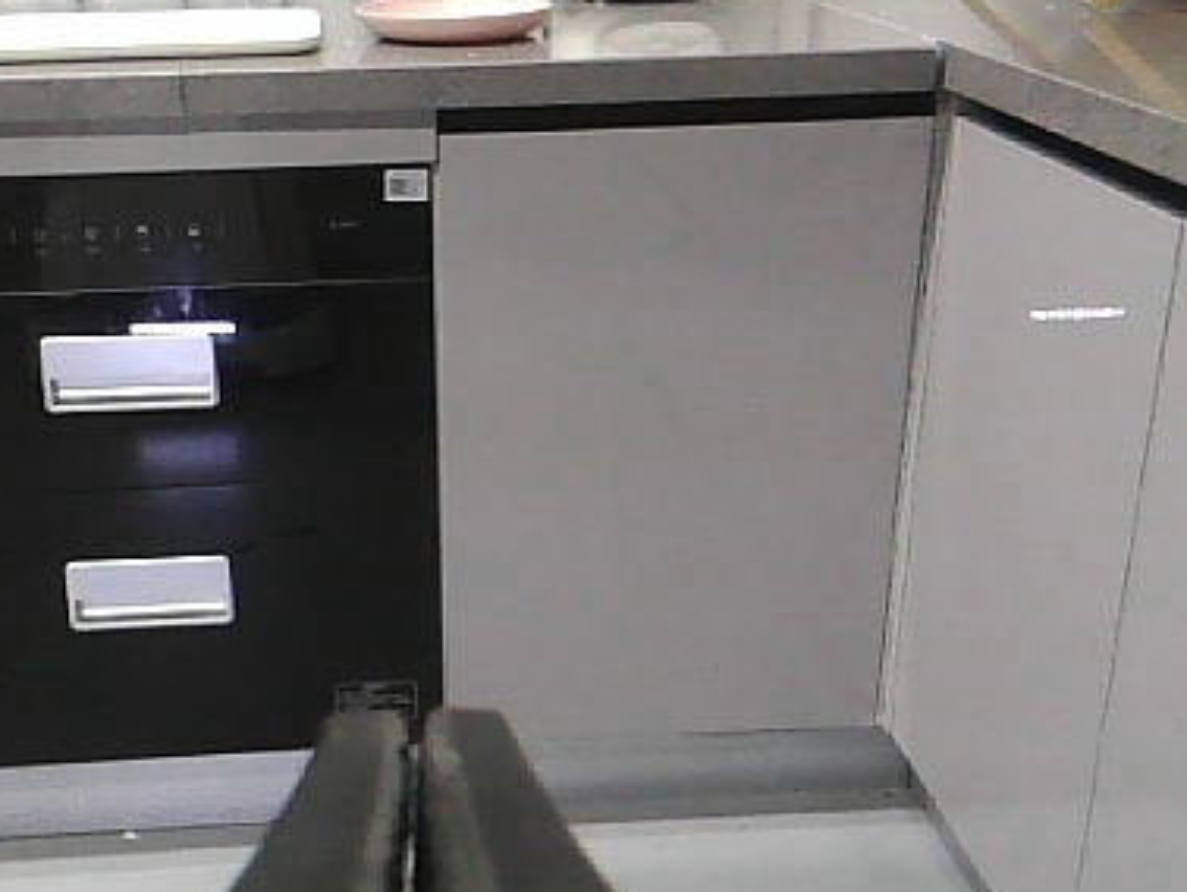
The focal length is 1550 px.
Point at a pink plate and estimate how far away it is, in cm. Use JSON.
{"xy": [412, 17], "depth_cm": 148.9}
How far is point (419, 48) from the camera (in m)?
1.478
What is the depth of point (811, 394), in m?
1.526
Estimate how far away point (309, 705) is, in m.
1.640
